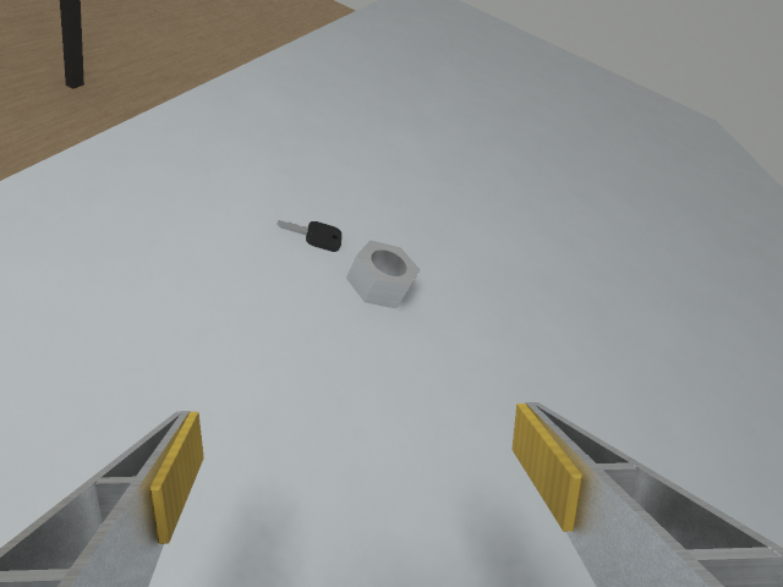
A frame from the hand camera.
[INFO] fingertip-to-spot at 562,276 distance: 346 millimeters
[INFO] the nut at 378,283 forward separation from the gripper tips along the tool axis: 176 millimeters
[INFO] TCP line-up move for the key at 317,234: left by 14 millimeters / up by 11 millimeters
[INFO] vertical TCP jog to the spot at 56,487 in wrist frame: down by 54 millimeters
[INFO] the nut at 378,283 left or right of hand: right
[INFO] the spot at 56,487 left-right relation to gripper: left
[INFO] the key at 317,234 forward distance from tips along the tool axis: 224 millimeters
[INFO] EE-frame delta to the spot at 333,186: left by 2 millimeters / up by 39 millimeters / forward by 293 millimeters
